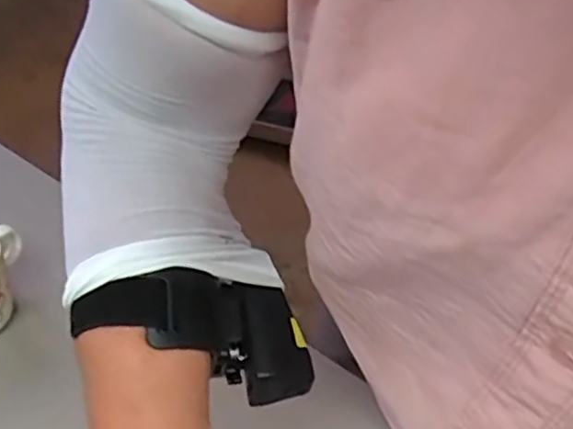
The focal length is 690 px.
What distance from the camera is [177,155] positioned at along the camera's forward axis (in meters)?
0.31

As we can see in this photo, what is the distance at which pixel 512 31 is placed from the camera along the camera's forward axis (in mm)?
182

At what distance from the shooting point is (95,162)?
305 millimetres

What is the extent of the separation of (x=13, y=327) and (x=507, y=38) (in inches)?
17.68

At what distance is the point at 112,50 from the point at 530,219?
19.5cm

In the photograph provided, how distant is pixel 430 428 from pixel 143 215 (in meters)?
0.16

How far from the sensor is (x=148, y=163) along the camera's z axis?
0.999 ft

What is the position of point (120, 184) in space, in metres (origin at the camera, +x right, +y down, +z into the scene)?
(-0.073, -0.013, 0.299)

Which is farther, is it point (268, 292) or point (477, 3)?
point (268, 292)

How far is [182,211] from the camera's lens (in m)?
0.31

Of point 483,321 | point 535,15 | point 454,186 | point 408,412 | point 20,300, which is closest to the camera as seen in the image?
point 535,15

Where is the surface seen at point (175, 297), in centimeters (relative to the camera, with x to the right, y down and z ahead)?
(-4.6, 3.4, 28.3)

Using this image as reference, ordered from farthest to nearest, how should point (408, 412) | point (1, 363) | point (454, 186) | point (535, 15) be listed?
point (1, 363) > point (408, 412) > point (454, 186) > point (535, 15)

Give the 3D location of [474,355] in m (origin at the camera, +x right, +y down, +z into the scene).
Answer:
(0.070, 0.053, 0.261)

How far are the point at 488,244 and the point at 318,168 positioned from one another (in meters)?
0.07

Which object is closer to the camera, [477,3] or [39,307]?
[477,3]

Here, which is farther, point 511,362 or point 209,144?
point 209,144

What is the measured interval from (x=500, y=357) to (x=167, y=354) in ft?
0.42

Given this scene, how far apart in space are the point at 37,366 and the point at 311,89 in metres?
0.36

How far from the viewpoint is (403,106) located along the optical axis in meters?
0.21

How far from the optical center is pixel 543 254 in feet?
0.68

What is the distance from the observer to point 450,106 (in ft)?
0.65

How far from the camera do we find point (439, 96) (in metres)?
0.20
